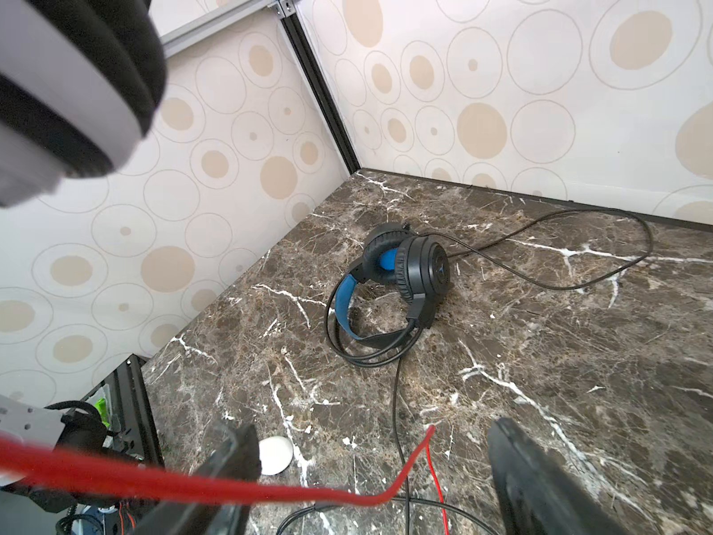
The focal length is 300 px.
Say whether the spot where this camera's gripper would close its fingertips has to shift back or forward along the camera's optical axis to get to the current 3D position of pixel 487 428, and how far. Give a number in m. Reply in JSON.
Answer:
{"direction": "forward", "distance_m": 0.237}

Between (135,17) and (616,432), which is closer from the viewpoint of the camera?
(135,17)

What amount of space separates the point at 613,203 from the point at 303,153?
71.1 centimetres

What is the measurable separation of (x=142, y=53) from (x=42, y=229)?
0.724 m

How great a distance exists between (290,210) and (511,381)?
2.285 feet

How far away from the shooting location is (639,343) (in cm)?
31.7

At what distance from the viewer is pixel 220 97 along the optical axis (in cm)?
68.7

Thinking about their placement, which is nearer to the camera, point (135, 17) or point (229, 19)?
point (135, 17)

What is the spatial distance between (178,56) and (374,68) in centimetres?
39.5

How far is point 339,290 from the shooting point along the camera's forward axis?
20.43 inches

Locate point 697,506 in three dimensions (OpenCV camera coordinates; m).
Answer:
(0.282, 0.184, 0.230)

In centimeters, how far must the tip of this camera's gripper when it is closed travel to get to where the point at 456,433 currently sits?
30.0

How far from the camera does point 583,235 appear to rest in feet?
1.424

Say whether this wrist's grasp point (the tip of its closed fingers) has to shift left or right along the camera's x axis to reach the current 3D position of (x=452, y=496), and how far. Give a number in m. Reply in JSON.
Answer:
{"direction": "right", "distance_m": 0.095}

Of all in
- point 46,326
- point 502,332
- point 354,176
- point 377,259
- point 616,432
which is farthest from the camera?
point 354,176

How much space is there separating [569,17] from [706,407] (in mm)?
441

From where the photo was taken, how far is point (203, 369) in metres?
0.598

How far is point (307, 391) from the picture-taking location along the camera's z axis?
0.466 m

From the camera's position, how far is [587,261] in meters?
0.405

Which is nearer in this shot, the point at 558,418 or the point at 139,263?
the point at 558,418

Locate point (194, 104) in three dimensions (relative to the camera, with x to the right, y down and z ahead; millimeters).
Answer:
(-343, -327, 661)

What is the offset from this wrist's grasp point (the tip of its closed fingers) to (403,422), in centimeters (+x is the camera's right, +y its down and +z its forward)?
(5.5, 13.2, 28.1)

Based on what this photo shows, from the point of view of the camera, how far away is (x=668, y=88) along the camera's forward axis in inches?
13.30

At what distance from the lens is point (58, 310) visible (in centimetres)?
63.0

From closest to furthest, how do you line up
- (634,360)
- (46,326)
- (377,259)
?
(634,360)
(377,259)
(46,326)

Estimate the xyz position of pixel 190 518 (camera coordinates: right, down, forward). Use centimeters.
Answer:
(-3.3, 4.8, 6.4)

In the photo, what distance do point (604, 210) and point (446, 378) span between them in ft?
1.165
